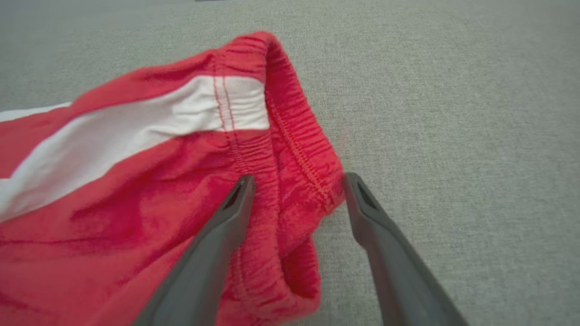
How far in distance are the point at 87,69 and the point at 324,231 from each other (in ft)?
0.749

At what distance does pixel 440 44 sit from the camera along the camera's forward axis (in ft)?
0.605

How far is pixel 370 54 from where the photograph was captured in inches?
7.01

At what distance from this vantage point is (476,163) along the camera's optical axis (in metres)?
0.136

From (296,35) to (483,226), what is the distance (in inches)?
7.49

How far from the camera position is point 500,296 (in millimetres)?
107

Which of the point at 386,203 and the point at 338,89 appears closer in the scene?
the point at 386,203

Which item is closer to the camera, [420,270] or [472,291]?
[420,270]

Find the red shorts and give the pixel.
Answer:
[113,190]

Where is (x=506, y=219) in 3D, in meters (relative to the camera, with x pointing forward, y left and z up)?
(0.121, -0.123, -0.032)

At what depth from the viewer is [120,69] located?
0.577 ft

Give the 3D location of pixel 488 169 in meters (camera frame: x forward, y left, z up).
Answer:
(0.134, -0.123, -0.004)

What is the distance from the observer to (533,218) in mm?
121

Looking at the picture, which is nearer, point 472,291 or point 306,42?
point 472,291

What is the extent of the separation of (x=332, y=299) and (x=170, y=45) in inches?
8.78

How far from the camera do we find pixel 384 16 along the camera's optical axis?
20.6cm

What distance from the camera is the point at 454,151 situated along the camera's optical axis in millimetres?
139

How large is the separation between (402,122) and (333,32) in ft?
0.342
